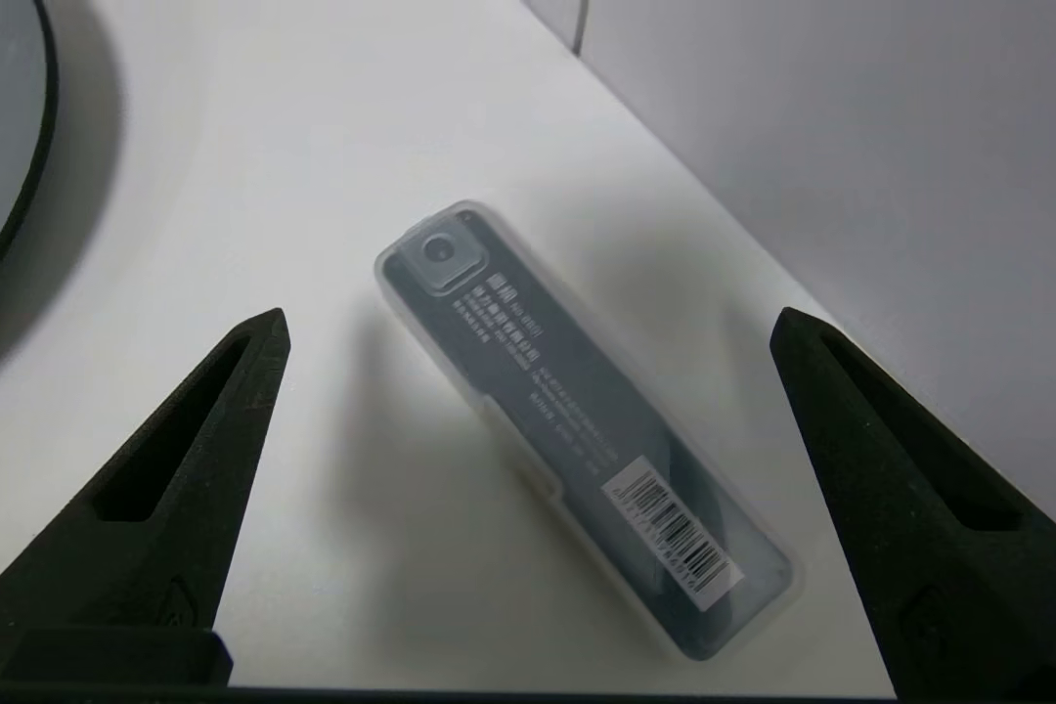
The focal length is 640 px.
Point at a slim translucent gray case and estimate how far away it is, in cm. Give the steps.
Position in the image: (627, 482)
Edge pixels: (413, 229), (746, 621)
Size in pixels = sqrt((746 - 413)^2 + (621 - 229)^2) = 514 px
Physical size ≈ 11.9 cm
Distance from the camera = focal length * physical size / size in pixels = 640 * 11.9 / 514 = 14.8 cm
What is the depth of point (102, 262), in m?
0.182
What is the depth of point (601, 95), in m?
0.222
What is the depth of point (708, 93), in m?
0.180
